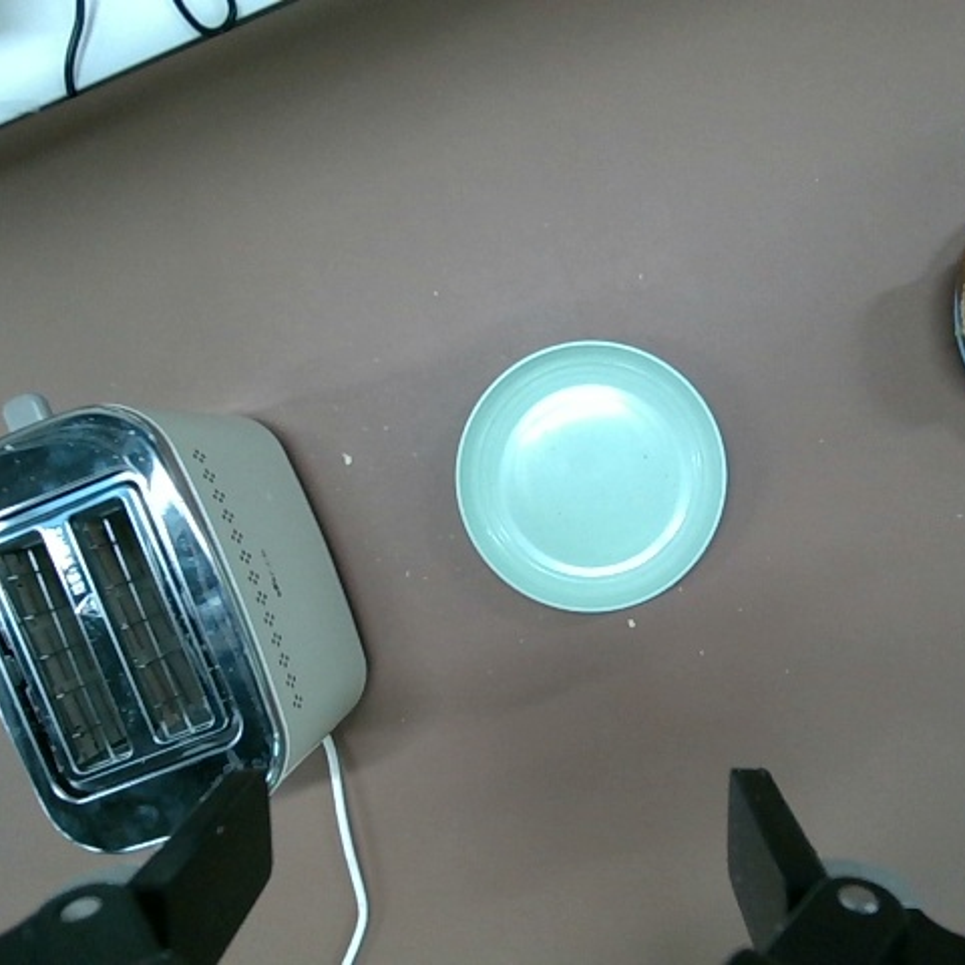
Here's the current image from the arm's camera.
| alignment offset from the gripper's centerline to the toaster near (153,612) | 0.217 m left, 0.031 m down. |
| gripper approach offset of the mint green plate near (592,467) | 0.428 m. |
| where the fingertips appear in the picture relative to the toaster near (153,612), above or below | Below. |
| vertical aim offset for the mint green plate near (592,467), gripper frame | 0.043 m up. |
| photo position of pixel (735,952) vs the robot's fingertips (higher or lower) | Lower. |
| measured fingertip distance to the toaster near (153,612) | 0.352 m. |
